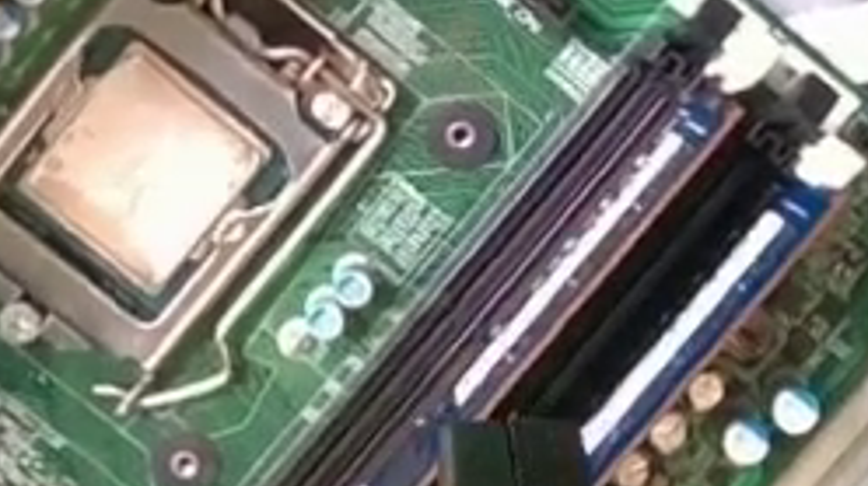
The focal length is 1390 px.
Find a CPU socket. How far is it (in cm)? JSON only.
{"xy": [141, 194], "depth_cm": 23.3}
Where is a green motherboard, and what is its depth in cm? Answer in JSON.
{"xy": [64, 15], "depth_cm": 23.3}
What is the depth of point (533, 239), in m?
0.232
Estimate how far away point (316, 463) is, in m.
0.235
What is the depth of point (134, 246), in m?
0.234
